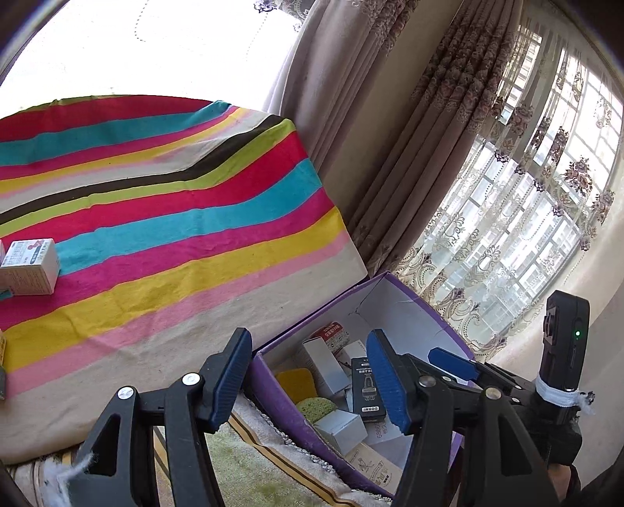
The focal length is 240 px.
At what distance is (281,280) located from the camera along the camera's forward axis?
11.73 inches

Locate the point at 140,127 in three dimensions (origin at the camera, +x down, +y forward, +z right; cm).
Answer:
(-34.4, 39.9, -40.4)

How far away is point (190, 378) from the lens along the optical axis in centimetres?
7.3

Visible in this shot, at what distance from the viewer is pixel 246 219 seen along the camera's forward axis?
37.2 cm

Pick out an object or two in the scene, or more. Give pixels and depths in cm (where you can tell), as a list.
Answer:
- carton (29, 265)
- striped cloth (163, 233): 26.8 cm

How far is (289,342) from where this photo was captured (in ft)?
0.858

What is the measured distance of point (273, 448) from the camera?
0.142 m

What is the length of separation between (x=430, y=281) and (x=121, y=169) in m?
1.204

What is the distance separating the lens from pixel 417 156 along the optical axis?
791 mm

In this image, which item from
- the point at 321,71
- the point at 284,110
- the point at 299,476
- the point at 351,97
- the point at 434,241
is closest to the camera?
the point at 299,476

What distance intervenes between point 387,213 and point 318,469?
950 mm

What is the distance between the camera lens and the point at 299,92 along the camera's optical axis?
42.0 centimetres

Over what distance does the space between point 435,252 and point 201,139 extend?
1.024 metres

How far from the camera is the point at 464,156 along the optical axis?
0.704 meters

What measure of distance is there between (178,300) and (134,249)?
94mm

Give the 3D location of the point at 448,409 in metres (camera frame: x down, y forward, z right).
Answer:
(0.044, 0.056, 0.044)

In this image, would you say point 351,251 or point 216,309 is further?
point 351,251

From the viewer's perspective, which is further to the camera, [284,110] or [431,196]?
[431,196]
